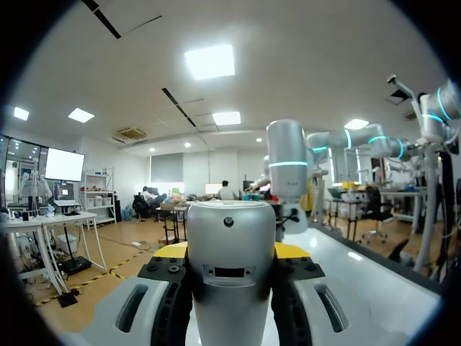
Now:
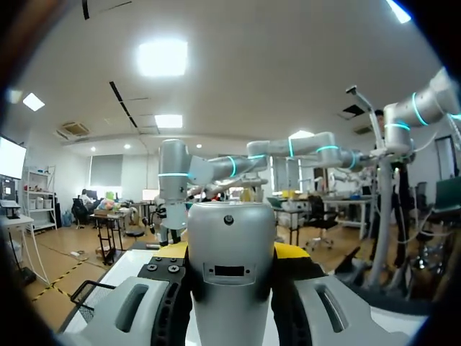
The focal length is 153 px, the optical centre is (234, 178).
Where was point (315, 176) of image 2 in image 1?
[373, 167]
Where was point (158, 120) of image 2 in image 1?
[216, 118]
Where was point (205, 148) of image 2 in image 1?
[265, 142]
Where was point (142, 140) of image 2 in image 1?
[203, 137]
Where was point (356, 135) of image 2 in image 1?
[407, 121]
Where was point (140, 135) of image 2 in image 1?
[199, 133]
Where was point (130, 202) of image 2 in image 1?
[194, 196]
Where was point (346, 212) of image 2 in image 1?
[402, 204]
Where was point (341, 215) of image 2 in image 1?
[397, 207]
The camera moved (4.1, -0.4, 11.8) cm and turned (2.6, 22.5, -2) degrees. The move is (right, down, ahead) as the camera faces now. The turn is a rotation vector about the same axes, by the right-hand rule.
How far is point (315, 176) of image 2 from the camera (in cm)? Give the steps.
Match in image 1: (373, 167)
Lens distortion: too large to triangulate
Estimated depth ≈ 532.9 cm
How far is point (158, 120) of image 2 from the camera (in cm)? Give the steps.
Match in image 1: (216, 118)
Lens distortion: too large to triangulate
Estimated depth ≈ 284.6 cm
